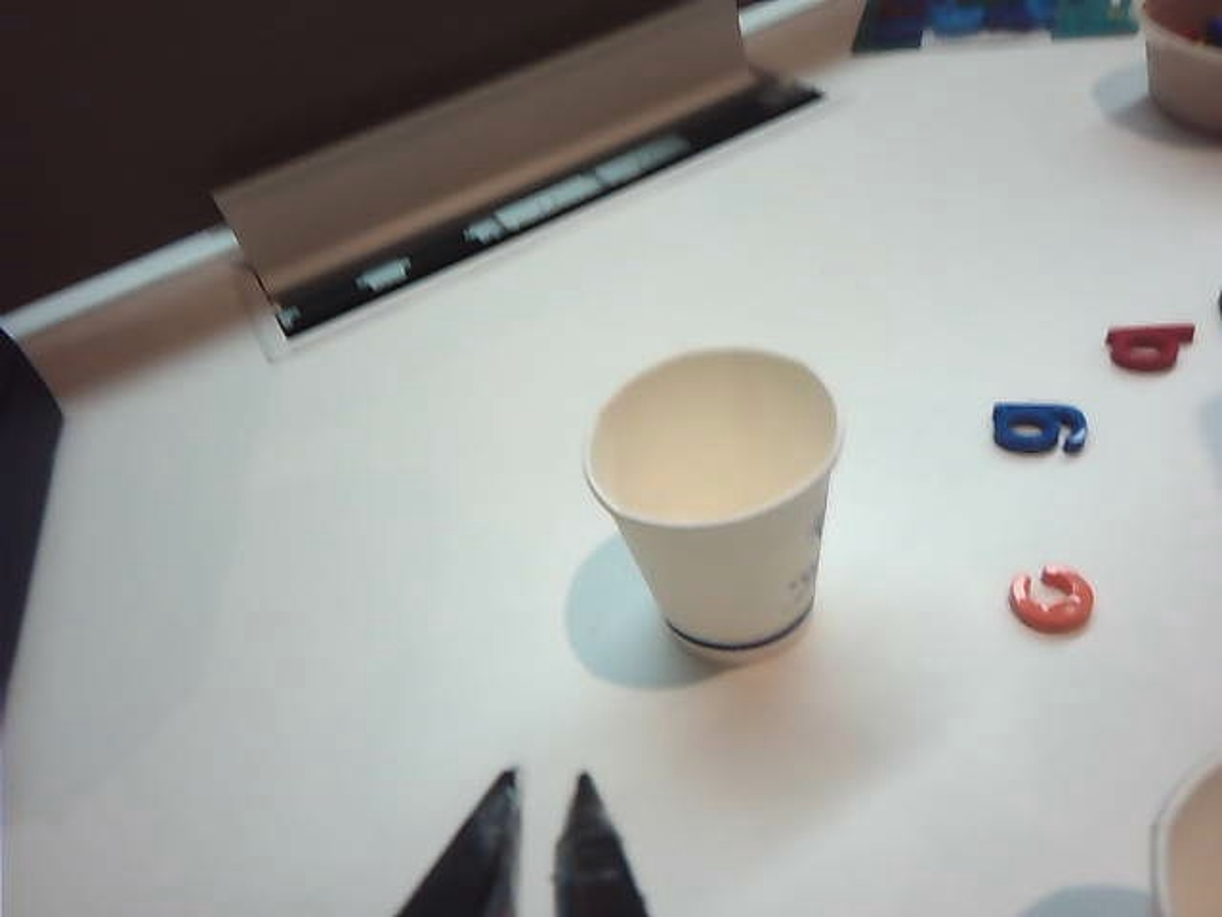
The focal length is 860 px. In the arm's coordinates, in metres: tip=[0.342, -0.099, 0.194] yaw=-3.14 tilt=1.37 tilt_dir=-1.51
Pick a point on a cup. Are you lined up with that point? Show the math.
Cup: pixel (716, 497)
Spot straight below the gripper: below the picture
Error right in the picture ≈ 0.008 m
Error up in the picture ≈ 0.168 m
Picture right, in the arm's axes = (cos(yaw), sin(yaw)) = (cos(-3.14), sin(-3.14)) = (-1.000, -0.002)
Picture up, in the arm's axes = (-sin(yaw), cos(yaw)) = (0.002, -1.000)
Move = error right × picture right + error up × picture up = 0.008 × (-1.000, -0.002) + 0.168 × (0.002, -1.000) = (-0.008, -0.168) m
New position = tip + move = (0.342, -0.099) + (-0.008, -0.168) = (0.334, -0.267) m
Length of the move = √((-0.008)² + (-0.168)²) = 0.168 m
Lined up (within 0.02 m)? 0.168 ≥ 0.02, so no
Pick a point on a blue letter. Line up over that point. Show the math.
Blue letter: pixel (1037, 426)
Spot straight below the gripper: below the picture
Error right in the picture ≈ 0.127 m
Error up in the picture ≈ 0.214 m
Picture right, in the arm's axes = (cos(yaw), sin(yaw)) = (cos(-3.14), sin(-3.14)) = (-1.000, -0.002)
Picture up, in the arm's axes = (-sin(yaw), cos(yaw)) = (0.002, -1.000)
Move = error right × picture right + error up × picture up = 0.127 × (-1.000, -0.002) + 0.214 × (0.002, -1.000) = (-0.127, -0.214) m
New position = tip + move = (0.342, -0.099) + (-0.127, -0.214) = (0.215, -0.313) m
Length of the move = √((-0.127)² + (-0.214)²) = 0.249 m
Already lined up (within 0.02 m)? 0.249 ≥ 0.02, so no
